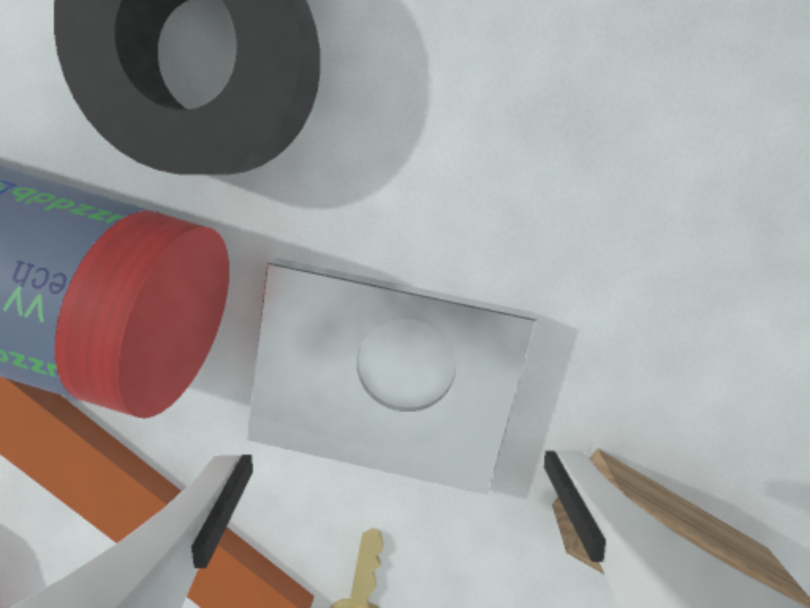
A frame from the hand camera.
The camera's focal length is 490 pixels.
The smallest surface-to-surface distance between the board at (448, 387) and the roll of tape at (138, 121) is 3 cm.
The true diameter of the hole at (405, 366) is 3 cm.
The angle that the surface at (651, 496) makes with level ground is 90°.
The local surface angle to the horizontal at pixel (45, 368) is 21°.
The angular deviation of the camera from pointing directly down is 16°.
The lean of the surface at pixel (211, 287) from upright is 0°.
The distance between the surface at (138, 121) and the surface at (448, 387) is 12 cm.
